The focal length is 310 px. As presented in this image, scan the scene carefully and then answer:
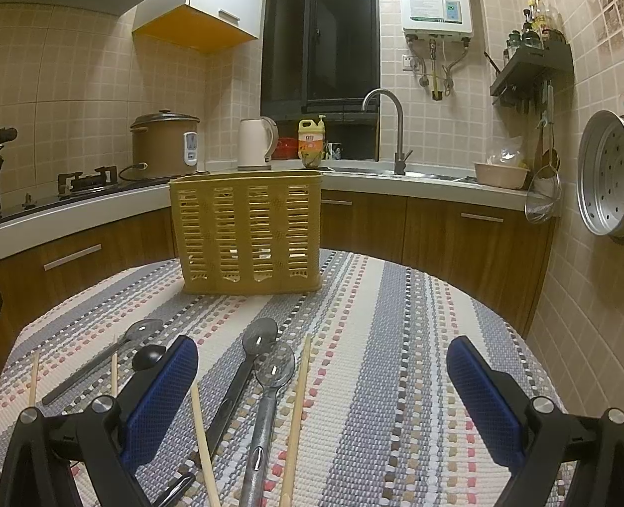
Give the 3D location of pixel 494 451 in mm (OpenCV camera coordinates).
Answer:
(51, 56, 61)

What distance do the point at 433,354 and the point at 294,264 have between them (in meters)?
0.20

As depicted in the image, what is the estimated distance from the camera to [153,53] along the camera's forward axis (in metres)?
1.07

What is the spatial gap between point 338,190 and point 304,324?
74.9cm

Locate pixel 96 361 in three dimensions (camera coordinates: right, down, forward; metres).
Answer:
(-0.218, 0.107, 0.238)

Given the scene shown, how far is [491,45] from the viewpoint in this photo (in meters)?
0.97

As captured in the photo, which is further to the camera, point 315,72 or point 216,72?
point 315,72

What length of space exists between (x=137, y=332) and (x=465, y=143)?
1.52 m

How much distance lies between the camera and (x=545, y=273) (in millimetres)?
802

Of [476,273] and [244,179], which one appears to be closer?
[244,179]

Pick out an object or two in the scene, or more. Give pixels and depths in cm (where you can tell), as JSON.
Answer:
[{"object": "steamer tray", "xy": [618, 173]}, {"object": "yellow slotted utensil basket", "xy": [247, 231], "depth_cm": 35.4}, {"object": "round table", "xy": [426, 382], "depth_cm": 23.1}]

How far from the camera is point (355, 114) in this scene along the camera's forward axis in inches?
59.75

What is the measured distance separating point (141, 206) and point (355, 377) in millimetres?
602

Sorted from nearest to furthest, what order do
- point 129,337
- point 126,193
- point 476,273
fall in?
point 129,337 → point 126,193 → point 476,273

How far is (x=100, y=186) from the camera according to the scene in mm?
721

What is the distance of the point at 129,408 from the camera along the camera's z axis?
2.47 inches

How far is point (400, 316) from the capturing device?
0.33 m

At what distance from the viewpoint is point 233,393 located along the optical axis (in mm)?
220
